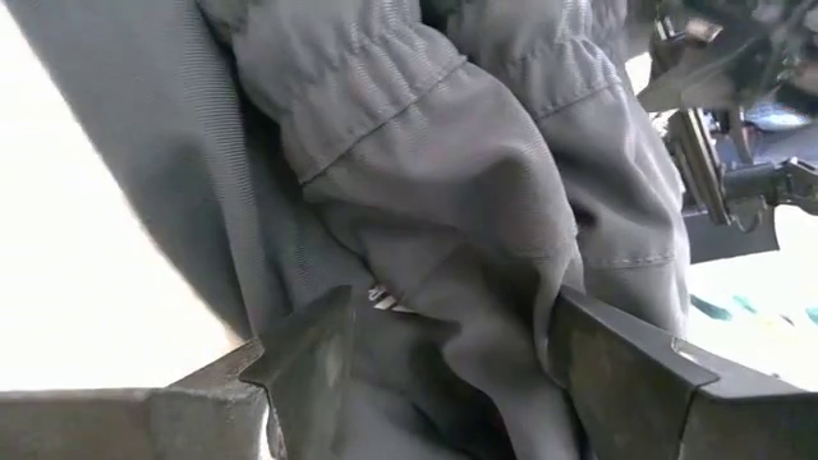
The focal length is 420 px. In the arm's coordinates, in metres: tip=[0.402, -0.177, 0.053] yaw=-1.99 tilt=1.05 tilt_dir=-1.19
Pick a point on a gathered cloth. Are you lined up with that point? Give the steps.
Gathered cloth: at (435, 219)
Spot straight below the gripper: (450, 305)
Gap right in the image ≈ -0.011 m
Gap up in the image ≈ 0.022 m
Image right, in the arm's axes = (cos(yaw), sin(yaw)) = (cos(-1.99), sin(-1.99)) = (-0.407, -0.913)
Image up, in the arm's axes = (-sin(yaw), cos(yaw)) = (0.913, -0.407)
Move = gap right · image right + gap up · image up = -0.011 · (-0.407, -0.913) + 0.022 · (0.913, -0.407) = (0.025, 0.001) m
Target = tip + move = (0.402, -0.177) + (0.025, 0.001) = (0.427, -0.176) m
Distance to move = √(0.025² + 0.001²) = 0.025 m
Lined up (within 0.02 m)? 0.025 ≥ 0.02, so no
